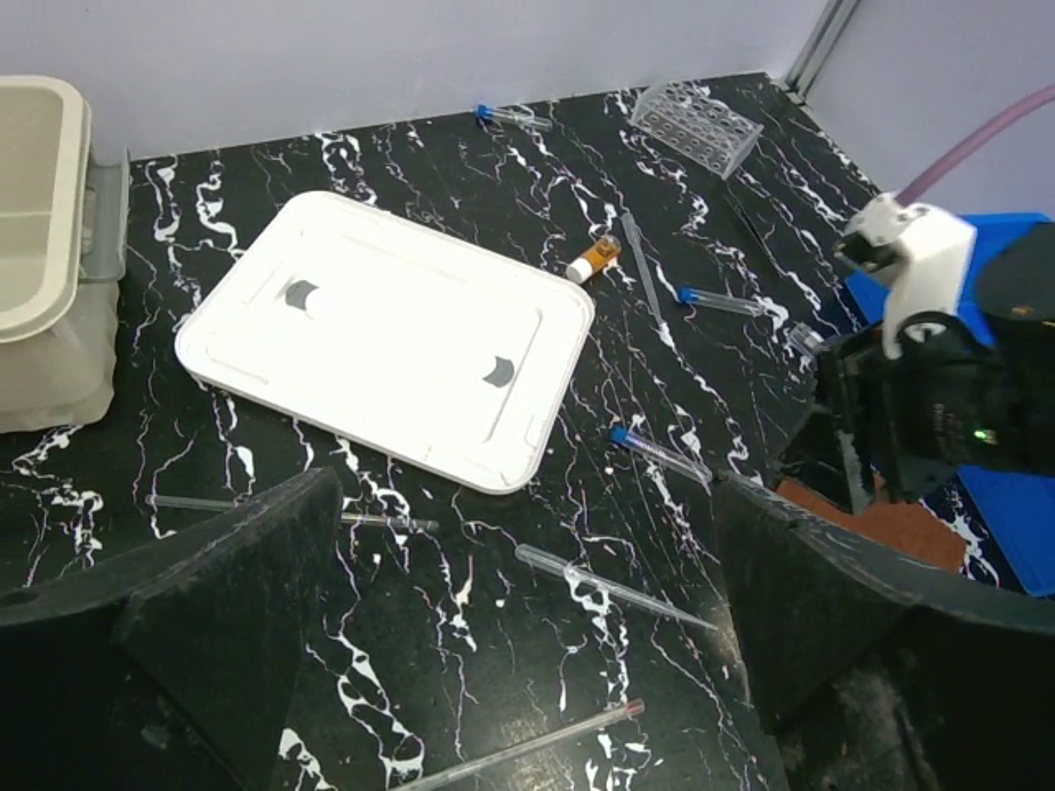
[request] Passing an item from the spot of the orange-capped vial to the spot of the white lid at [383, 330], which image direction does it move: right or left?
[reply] left
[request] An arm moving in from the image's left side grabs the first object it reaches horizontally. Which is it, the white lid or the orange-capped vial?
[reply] the white lid
